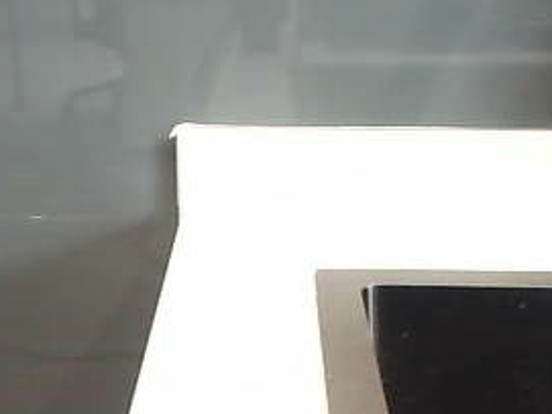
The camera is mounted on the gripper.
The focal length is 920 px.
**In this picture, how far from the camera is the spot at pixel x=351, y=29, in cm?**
It's 61.8 cm away.

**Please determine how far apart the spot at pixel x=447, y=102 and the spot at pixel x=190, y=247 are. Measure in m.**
I get 0.203 m.

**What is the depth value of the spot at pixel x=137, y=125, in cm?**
Close to 63.6 cm.

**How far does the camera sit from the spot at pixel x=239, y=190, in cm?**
It's 63.9 cm away.

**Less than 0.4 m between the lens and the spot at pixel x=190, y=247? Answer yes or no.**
No.

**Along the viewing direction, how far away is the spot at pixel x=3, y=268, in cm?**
Its depth is about 66.6 cm.

